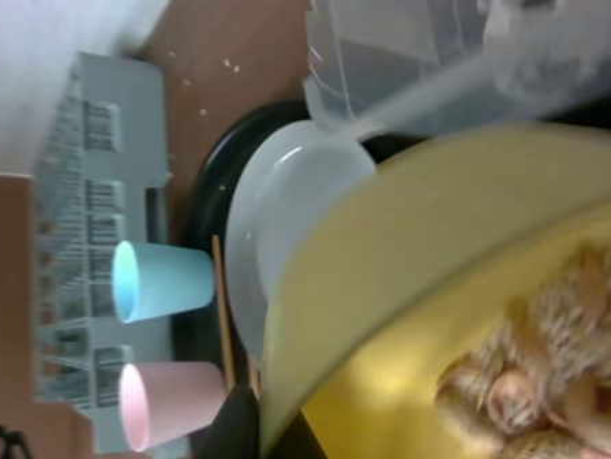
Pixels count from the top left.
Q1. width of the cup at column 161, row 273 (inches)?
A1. about 2.5 inches

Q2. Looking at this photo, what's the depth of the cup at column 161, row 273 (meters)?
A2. about 0.397 meters

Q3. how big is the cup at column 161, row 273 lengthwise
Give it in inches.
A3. about 4.1 inches

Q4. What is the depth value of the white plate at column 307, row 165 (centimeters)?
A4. about 32.0 centimeters

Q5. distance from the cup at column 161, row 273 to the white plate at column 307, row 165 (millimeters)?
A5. about 166 millimeters

